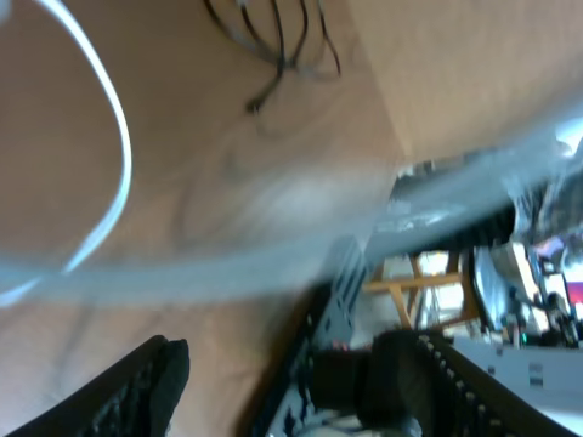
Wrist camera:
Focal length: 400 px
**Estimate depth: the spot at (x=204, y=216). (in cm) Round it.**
36 cm

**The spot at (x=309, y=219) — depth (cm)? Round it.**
50 cm

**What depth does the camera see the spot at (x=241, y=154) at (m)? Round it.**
0.41 m

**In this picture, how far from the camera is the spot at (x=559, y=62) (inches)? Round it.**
26 in

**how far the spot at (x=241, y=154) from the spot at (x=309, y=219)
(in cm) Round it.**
14 cm

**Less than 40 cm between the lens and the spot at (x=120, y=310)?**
Yep

